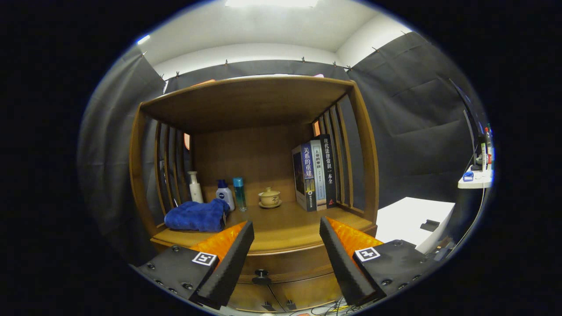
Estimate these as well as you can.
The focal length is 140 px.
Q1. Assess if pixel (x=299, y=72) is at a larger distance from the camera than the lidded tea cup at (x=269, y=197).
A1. Yes.

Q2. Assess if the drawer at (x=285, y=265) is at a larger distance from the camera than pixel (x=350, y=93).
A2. No.

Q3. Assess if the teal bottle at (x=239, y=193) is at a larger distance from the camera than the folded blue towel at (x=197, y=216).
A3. Yes.

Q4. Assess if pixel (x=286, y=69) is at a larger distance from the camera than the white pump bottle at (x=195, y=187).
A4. Yes.

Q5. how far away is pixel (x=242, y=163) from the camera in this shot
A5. 52.9 cm.

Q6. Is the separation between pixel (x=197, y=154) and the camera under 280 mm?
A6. No.

